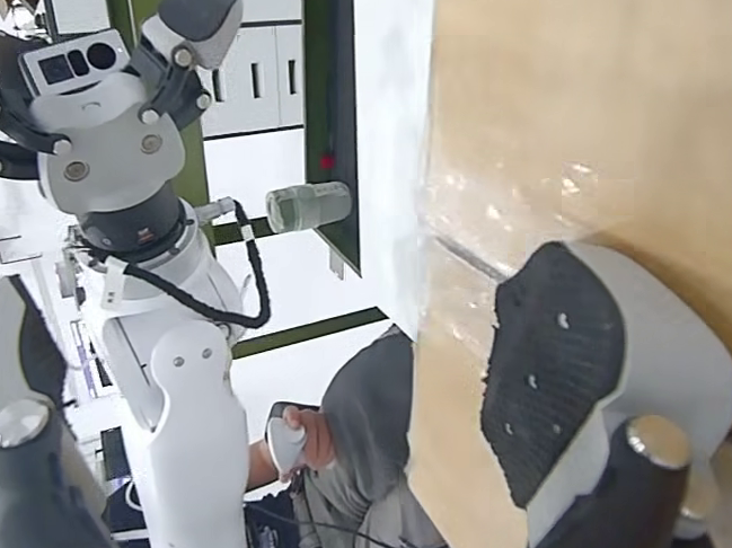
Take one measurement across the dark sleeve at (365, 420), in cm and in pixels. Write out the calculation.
Physical size ≈ 16.6 cm
Opposite edges: (362, 477), (370, 345)
Apparent size = √((370 - 362)² + (477 - 345)²) = 132 px
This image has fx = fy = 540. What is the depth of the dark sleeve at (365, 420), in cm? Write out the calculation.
Depth = focal length × physical size / apparent size = 540 × 16.6 / 132 = 67.9 cm
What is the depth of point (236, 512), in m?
0.41
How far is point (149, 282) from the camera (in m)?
0.28
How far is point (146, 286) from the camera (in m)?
0.30
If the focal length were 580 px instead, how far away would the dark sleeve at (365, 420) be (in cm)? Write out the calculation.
Depth = focal length × physical size / apparent size = 580 × 16.6 / 132 = 72.9 cm
